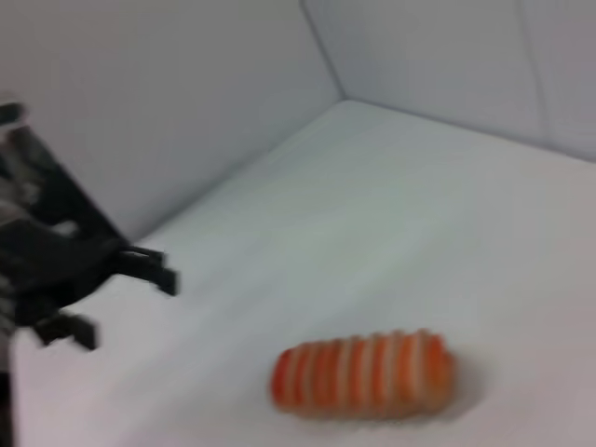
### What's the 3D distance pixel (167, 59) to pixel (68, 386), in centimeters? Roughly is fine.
43 centimeters

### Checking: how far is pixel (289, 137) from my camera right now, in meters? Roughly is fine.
0.87 meters

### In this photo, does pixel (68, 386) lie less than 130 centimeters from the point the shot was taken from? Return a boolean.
true

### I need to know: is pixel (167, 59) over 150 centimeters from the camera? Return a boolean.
false

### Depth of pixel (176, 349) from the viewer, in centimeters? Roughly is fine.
60 centimeters

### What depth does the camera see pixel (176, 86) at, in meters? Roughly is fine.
0.78 meters

